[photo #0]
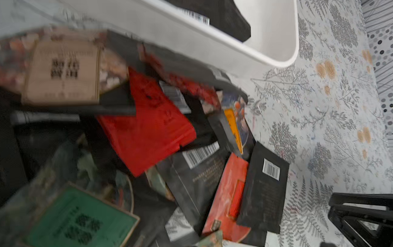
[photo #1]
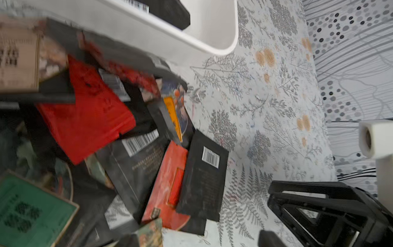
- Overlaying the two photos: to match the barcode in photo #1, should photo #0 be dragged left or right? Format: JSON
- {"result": "left"}
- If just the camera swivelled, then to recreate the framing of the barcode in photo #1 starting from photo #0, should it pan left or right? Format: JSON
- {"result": "right"}
